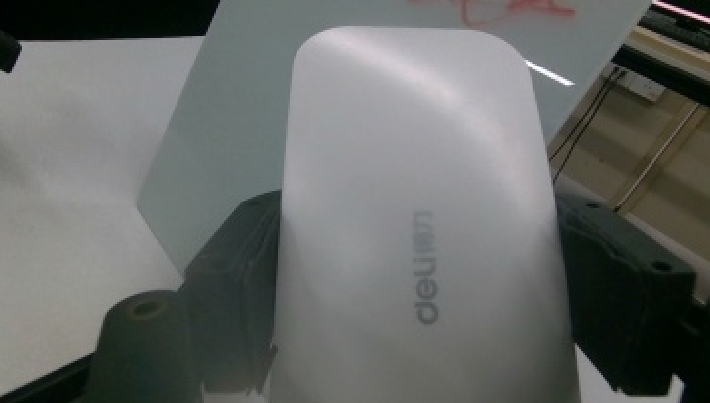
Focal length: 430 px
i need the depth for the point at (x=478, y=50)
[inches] 3.9 inches
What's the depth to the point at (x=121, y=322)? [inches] 2.5 inches
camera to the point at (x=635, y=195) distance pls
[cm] 133.7 centimeters
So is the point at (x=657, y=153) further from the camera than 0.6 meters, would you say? Yes
